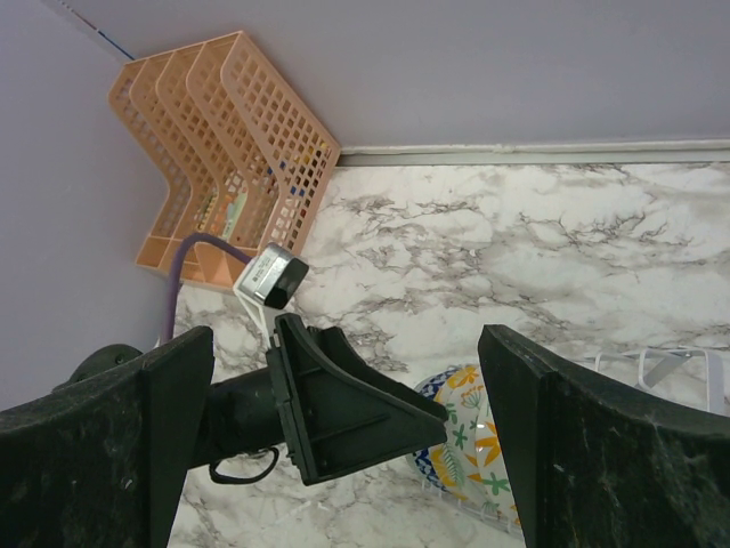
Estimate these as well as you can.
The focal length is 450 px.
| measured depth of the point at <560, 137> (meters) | 0.622 |
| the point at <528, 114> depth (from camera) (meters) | 0.605 |
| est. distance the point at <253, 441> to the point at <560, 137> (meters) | 0.559 |
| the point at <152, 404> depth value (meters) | 0.105 |
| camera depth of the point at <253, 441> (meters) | 0.310 |
